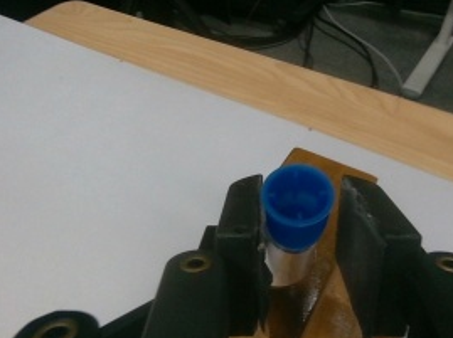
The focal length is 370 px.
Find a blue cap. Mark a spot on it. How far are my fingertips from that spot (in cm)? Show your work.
Where the fingertips would meet: at (294, 209), depth ≈ 11.2 cm
Blue cap: at (297, 190), depth ≈ 8.1 cm
Ahead = object depth − fingertip depth = 8.1 − 11.2 = -3.1 cm
Right of the fingertips ≈ -0.2 cm
Down from the fingertips ≈ -0.6 cm
Straight-line distance = √(ahead² + right² + down²) = √((-3.1)² + (-0.2)² + (-0.6)²) = 3.2 cm
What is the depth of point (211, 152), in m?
0.266
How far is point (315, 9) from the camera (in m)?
1.622
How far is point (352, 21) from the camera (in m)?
1.633
